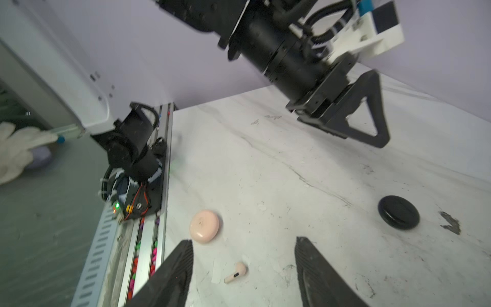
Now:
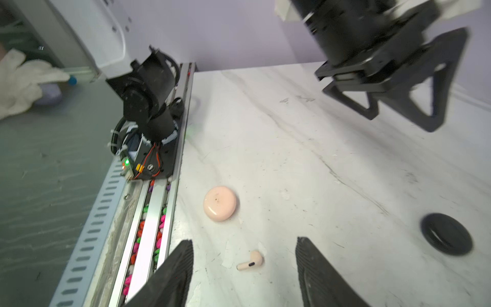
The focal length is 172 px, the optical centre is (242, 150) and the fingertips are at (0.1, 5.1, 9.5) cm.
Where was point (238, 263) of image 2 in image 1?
[225, 276]
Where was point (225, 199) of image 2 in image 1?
[208, 221]
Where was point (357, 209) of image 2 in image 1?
[325, 206]
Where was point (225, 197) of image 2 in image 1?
[208, 219]
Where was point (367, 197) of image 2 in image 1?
[333, 194]
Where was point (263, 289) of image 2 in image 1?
[249, 296]
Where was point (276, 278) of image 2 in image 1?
[260, 283]
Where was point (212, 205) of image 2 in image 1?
[197, 229]
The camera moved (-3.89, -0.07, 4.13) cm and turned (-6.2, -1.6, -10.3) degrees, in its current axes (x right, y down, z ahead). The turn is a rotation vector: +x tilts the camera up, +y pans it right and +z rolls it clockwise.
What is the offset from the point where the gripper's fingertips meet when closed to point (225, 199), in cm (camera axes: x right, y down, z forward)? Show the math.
Match in image 1: (208, 221)
Lens distortion: small
With the camera's turn undone = (208, 221) rotated by (6.2, 1.6, 10.3) degrees = (204, 193)
Disparity in x = 204 − 225 = -21 px
Pixels from centre = 204 − 242 = -38 px
Depth = (focal length × move right − pixels from centre × move ahead) / disparity = (172 × (-3.89) − (-38) × 4.13) / (-21) = (-669.08 − (-156.94)) / (-21) = -512.14 / (-21) = 24.4 cm
Right of the camera ≈ -2.5 cm
Down from the camera ≈ 6.5 cm
Offset = (right, down, depth) − fingertips = (-2.5, 6.5, 24.4) − (0.1, 5.1, 9.5) = (-2.6, 1.4, 14.9) cm
Between the fingers? no
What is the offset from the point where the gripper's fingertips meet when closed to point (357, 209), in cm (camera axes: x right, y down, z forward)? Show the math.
Match in image 1: (325, 206)
Lens distortion: small
With the camera's turn undone = (325, 206) rotated by (6.2, 1.6, 10.3) degrees = (319, 201)
Disparity in x = 319 − 357 = -38 px
Pixels from centre = 319 − 242 = 77 px
Depth = (focal length × move right − pixels from centre × move ahead) / disparity = (172 × (-3.89) − 77 × 4.13) / (-38) = (-669.08 − 318.01) / (-38) = -987.09 / (-38) = 26.0 cm
Right of the camera ≈ 17.5 cm
Down from the camera ≈ 8.3 cm
Offset = (right, down, depth) − fingertips = (17.5, 8.3, 26.0) − (0.1, 5.1, 9.5) = (17.4, 3.2, 16.5) cm
Between the fingers? no
